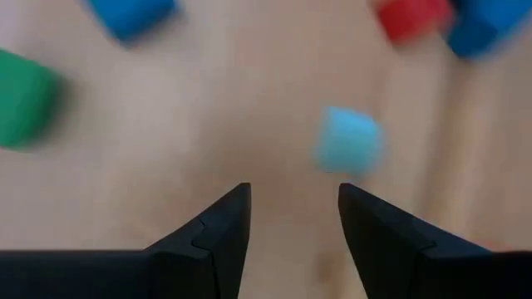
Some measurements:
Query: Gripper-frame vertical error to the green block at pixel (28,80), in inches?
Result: Move the gripper 1.8 inches up.
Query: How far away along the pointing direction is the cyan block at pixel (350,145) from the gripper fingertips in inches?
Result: Roughly 1.6 inches ahead of the tips.
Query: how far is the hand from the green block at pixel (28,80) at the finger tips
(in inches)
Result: It measures 4.7 inches.
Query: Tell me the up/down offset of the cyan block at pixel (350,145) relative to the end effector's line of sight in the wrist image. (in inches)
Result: Looks like 0.4 inches up.
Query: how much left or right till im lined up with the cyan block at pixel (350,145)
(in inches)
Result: Just about 1.3 inches to the right.
